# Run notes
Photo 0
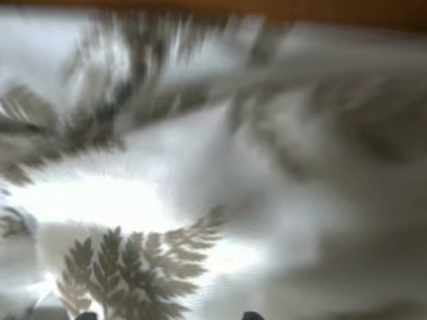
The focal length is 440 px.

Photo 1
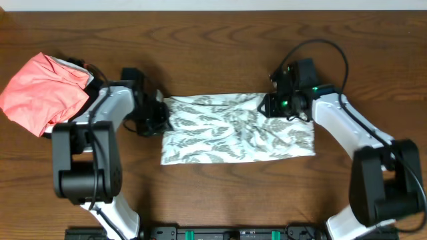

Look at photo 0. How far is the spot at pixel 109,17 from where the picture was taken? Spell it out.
One hundred sixty-six millimetres
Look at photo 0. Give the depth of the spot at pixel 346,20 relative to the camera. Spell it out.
One hundred thirty-eight millimetres
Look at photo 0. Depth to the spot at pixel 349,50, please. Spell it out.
One hundred thirty-eight millimetres
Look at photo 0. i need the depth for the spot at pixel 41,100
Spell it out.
One hundred eighty millimetres
